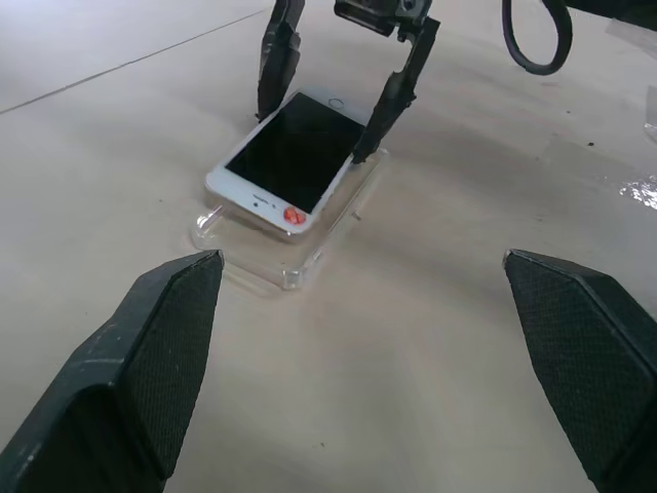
range to the spot at pixel (414, 240) - 20.2 cm
range to the spot at pixel (269, 476) - 11.5 cm
range to the spot at pixel (322, 445) - 12.7 cm
range to the spot at pixel (605, 127) - 32.4 cm
range to the spot at pixel (335, 195) - 21.8 cm
range to the spot at pixel (617, 89) - 37.5 cm
distance camera to the spot at pixel (151, 63) - 28.1 cm
